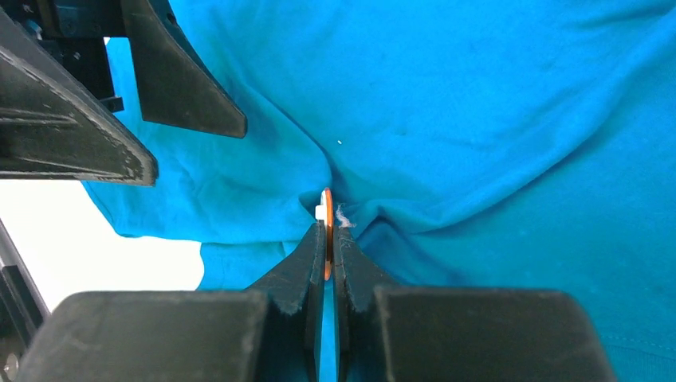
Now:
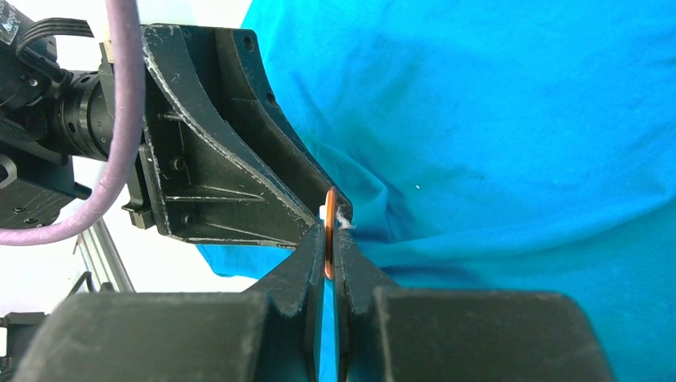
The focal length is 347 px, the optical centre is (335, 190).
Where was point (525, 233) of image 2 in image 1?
[440, 191]
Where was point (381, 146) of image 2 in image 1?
[303, 98]
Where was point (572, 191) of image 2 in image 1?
[486, 150]
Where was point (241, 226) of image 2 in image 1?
moved
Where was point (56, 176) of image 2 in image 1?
out of view
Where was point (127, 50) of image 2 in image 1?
out of view
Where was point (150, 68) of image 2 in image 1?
out of view
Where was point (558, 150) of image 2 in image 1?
[476, 109]
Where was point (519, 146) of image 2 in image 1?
[440, 103]
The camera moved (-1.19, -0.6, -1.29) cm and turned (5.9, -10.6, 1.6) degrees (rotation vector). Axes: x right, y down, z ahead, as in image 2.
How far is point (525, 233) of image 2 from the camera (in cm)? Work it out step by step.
In image 1: (440, 191)
Lens distortion: small
Without the rotation = (440, 191) rotated by (-5.9, 10.6, -1.6) degrees = (517, 224)
Parallax in y = 224 - 233 = -9 px, too small to triangulate
Depth by eye: about 18.1 cm
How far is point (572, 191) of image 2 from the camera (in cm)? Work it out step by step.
In image 1: (486, 150)
Lens distortion: small
Without the rotation = (486, 150) rotated by (-5.9, 10.6, -1.6) degrees = (568, 178)
Parallax in y = 178 - 191 = -13 px
Pixels from centre = 178 - 190 = -12 px
Depth = (focal length * move down - pixels from centre * move ahead) / parallax = (347 * (-0.6) - (-12) * (-1.29)) / (-13) = (-208.2 - 15.48) / (-13) = -223.68 / (-13) = 17.2 cm
